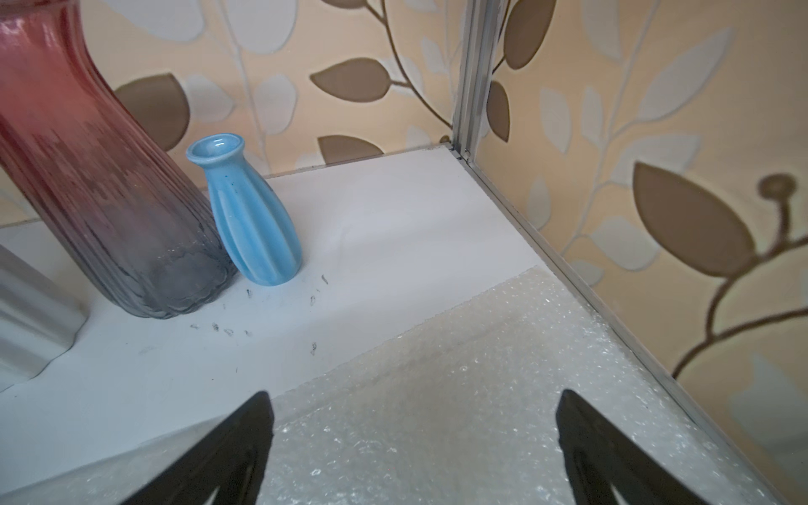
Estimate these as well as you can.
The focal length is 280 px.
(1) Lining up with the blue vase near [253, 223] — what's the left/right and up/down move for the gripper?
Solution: 5.0 in left / 0.1 in up
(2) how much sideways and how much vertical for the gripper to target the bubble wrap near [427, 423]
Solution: 0.5 in right / 4.3 in down
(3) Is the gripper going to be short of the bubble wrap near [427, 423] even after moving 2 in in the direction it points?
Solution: yes
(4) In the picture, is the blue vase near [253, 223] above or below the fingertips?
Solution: above
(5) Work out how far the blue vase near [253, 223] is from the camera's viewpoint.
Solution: around 9.0 in
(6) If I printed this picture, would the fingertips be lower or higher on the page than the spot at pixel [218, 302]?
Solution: lower
